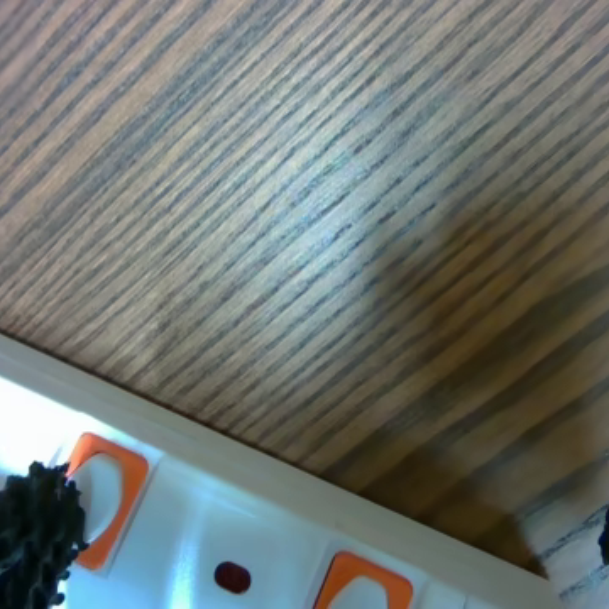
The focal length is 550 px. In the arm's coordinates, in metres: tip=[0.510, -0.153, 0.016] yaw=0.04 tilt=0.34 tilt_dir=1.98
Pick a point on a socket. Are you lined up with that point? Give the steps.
Socket: at (244, 518)
Going straight down, the gripper lands at: (370, 452)
Gap right in the image ≈ -0.020 m
Gap up in the image ≈ -0.006 m
Image right, in the arm's axes = (cos(yaw), sin(yaw)) = (cos(0.04), sin(0.04)) = (0.999, 0.040)
Image up, in the arm's axes = (-sin(yaw), cos(yaw)) = (-0.040, 0.999)
Move = gap right * image right + gap up * image up = -0.020 * (0.999, 0.040) + (-0.006) * (-0.040, 0.999) = (-0.020, -0.007) m
Target = tip + move = (0.510, -0.153) + (-0.020, -0.007) = (0.490, -0.160) m
Distance to move = sqrt((-0.020)^2 + (-0.007)^2) = 0.021 m
Lined up (within 0.02 m)? 0.021 >= 0.02, so no
